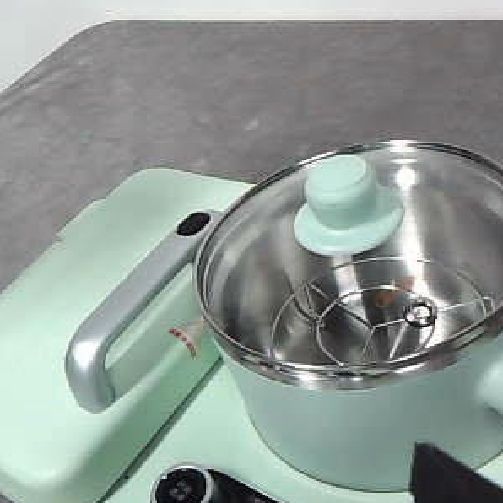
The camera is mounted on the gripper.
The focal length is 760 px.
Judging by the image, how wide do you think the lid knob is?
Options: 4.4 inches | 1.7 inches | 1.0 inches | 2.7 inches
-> 1.7 inches
